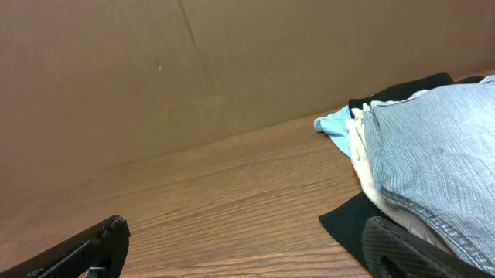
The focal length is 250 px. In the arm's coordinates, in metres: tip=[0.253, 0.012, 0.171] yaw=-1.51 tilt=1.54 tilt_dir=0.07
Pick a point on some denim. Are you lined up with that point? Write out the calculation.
Denim: pixel (430, 131)
Spot straight below the gripper: below the image
Offset right in the image ≈ 0.202 m
Offset up in the image ≈ 0.212 m
Image right, in the arm's axes = (cos(yaw), sin(yaw)) = (cos(-1.51), sin(-1.51)) = (0.061, -0.998)
Image up, in the arm's axes = (-sin(yaw), cos(yaw)) = (0.998, 0.061)
Move = offset right * image right + offset up * image up = 0.202 * (0.061, -0.998) + 0.212 * (0.998, 0.061) = (0.224, -0.189) m
Goal = tip + move = (0.253, 0.012) + (0.224, -0.189) = (0.477, -0.177) m
Length of the move = sqrt(0.224^2 + (-0.189)^2) = 0.293 m
Lined up (within 0.02 m)? 0.293 >= 0.02, so no
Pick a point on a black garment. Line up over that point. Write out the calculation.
Black garment: pixel (343, 222)
Spot straight below the gripper: below the image
Offset right in the image ≈ 0.067 m
Offset up in the image ≈ 0.156 m
Image right, in the arm's axes = (cos(yaw), sin(yaw)) = (cos(-1.51), sin(-1.51)) = (0.061, -0.998)
Image up, in the arm's axes = (-sin(yaw), cos(yaw)) = (0.998, 0.061)
Move = offset right * image right + offset up * image up = 0.067 * (0.061, -0.998) + 0.156 * (0.998, 0.061) = (0.160, -0.057) m
Goal = tip + move = (0.253, 0.012) + (0.160, -0.057) = (0.413, -0.045) m
Length of the move = sqrt(0.160^2 + (-0.057)^2) = 0.170 m
Lined up to begin with (within 0.02 m)? 0.170 >= 0.02, so no
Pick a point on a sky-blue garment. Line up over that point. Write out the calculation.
Sky-blue garment: pixel (330, 123)
Spot straight below the gripper: below the image
Offset right in the image ≈ 0.123 m
Offset up in the image ≈ 0.389 m
Image right, in the arm's axes = (cos(yaw), sin(yaw)) = (cos(-1.51), sin(-1.51)) = (0.061, -0.998)
Image up, in the arm's axes = (-sin(yaw), cos(yaw)) = (0.998, 0.061)
Move = offset right * image right + offset up * image up = 0.123 * (0.061, -0.998) + 0.389 * (0.998, 0.061) = (0.396, -0.099) m
Goal = tip + move = (0.253, 0.012) + (0.396, -0.099) = (0.649, -0.087) m
Length of the move = sqrt(0.396^2 + (-0.099)^2) = 0.408 m
Lined up to begin with (within 0.02 m)? 0.408 >= 0.02, so no
